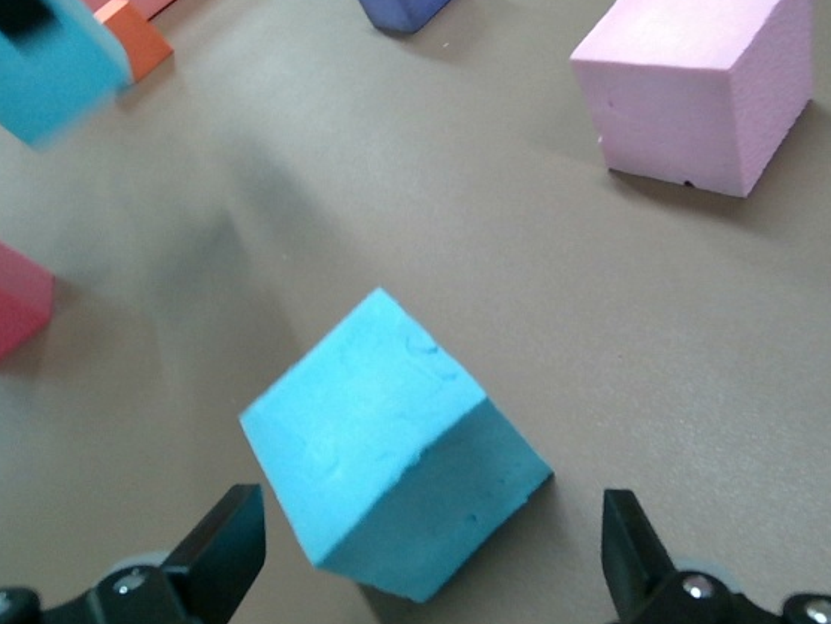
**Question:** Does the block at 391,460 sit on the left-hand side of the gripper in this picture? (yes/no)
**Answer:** Yes

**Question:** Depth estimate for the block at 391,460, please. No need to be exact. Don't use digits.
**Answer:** Fifteen centimetres

